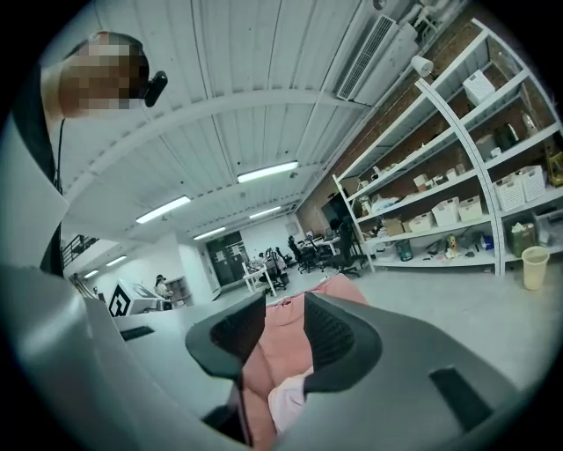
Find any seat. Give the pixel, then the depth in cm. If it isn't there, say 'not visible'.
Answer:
279,349, 53 centimetres
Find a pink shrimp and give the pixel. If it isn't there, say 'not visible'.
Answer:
not visible
